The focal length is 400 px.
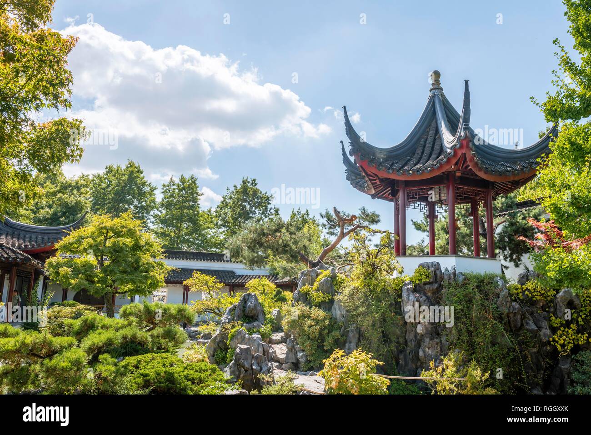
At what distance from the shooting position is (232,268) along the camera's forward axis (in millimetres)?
25203

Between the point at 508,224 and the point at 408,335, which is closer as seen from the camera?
the point at 408,335

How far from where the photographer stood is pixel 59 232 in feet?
51.7

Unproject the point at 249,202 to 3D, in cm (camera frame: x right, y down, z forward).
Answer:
(-414, -140, 3672)

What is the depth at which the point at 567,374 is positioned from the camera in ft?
27.2

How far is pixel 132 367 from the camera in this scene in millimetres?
6934

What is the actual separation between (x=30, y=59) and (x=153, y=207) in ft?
104

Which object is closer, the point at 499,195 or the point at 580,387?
the point at 580,387

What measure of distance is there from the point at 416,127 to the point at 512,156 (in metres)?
2.71

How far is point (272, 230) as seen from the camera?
15953 millimetres

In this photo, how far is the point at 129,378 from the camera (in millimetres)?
6266

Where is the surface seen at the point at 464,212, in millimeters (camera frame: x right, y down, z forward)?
(5667, -153, 13586)

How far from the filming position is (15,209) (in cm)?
627

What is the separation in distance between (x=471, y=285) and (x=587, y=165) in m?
3.37

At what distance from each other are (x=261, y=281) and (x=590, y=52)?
11673 millimetres

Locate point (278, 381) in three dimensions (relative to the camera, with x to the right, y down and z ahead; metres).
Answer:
(-0.31, 3.10, 7.67)

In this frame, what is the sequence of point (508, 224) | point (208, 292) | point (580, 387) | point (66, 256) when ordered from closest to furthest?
point (580, 387)
point (508, 224)
point (208, 292)
point (66, 256)

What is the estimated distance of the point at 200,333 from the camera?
51.2 feet

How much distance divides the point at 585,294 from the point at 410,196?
4.68 m

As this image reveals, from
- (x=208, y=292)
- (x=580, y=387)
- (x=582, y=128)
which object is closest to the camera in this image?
(x=582, y=128)

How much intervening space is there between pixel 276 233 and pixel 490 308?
891 centimetres

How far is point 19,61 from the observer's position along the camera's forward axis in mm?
5809

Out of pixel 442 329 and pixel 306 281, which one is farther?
pixel 306 281
